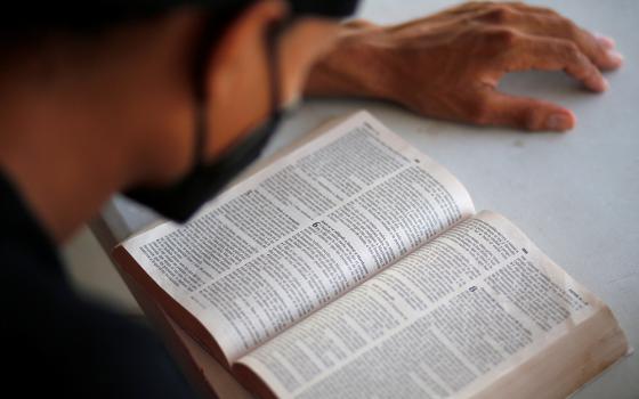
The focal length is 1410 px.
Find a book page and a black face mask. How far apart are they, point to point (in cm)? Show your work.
Book page: at (301, 233), depth ≈ 89.1 cm
Black face mask: at (223, 165), depth ≈ 76.0 cm
Offset in the image plane ≈ 5.7 cm
Depth offset = 89.1 - 76.0 = 13.1 cm
Straight-line distance = √(offset in the image plane² + depth offset²) = √(5.7² + 13.1²) = 14.3 cm
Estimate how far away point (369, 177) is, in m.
0.932
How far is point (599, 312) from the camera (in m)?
0.833
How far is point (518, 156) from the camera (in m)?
0.964
